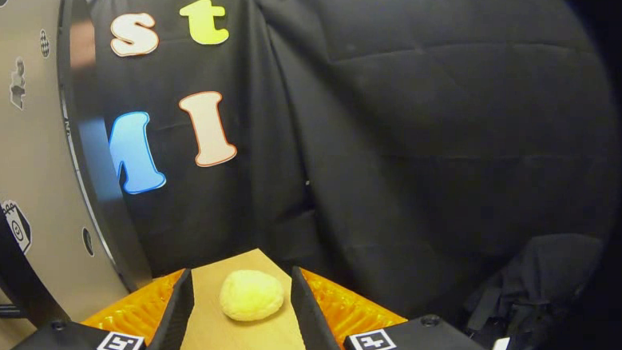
I need to know if the surface at (302, 124) is closer than 200mm to the camera. Format: JSON Answer: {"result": false}
Compute the depth of the surface at (404, 76) in camera coordinates. Give it in mm. Roughly is fine. Format: JSON Answer: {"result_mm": 246}
Estimate the true distance between the surface at (350, 95) and the surface at (404, 76). Give it in mm. Roughly is fine. Format: JSON Answer: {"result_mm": 70}
Given 580mm, is the surface at (339, 129) nearer the camera than that? Format: JSON Answer: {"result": true}
does the surface at (419, 302) exceed 200mm in distance from the camera
Format: JSON Answer: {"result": true}
How far is the surface at (350, 95) from where the picture was taken? Give it in mm. Roughly is fine. Format: JSON Answer: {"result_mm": 283}
